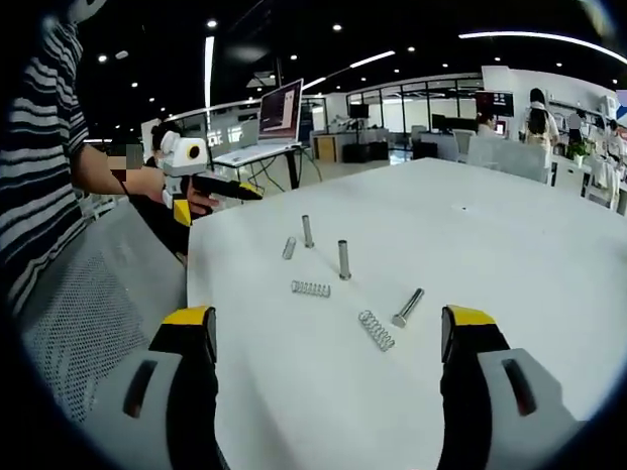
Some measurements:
Prompt: how far away is the open laptop located at (280,108) from the spot at pixel (238,252)
a: 25.7 inches
b: 17.3 inches
Response: a

Prompt: how far away is the spot at pixel (328,114) from the spot at pixel (351,276)
a: 58.7 inches
b: 142.9 inches
c: 222.9 inches
d: 91.6 inches
Response: c

Prompt: how far away is the spot at pixel (329,269) from the spot at pixel (219,226)
a: 7.3 inches
b: 32.6 inches
c: 69.0 inches
d: 15.4 inches
Response: d

Prompt: how far away is the spot at pixel (424,396) from the spot at pixel (185,219)
a: 30.3 inches
b: 13.1 inches
c: 19.9 inches
Response: b

Prompt: As seen in the photo, which lies farther from the camera: the spot at pixel (328,114) or the open laptop located at (280,108)?
a: the spot at pixel (328,114)
b: the open laptop located at (280,108)
Response: a

Prompt: checking depth order, the spot at pixel (329,269) or the spot at pixel (424,396) nearer the camera?
a: the spot at pixel (424,396)
b: the spot at pixel (329,269)
Response: a

Prompt: Taking the spot at pixel (351,276) as the reference, how far behind it is the spot at pixel (238,252) in depth?
a: 2.4 inches
b: 4.3 inches
Response: b

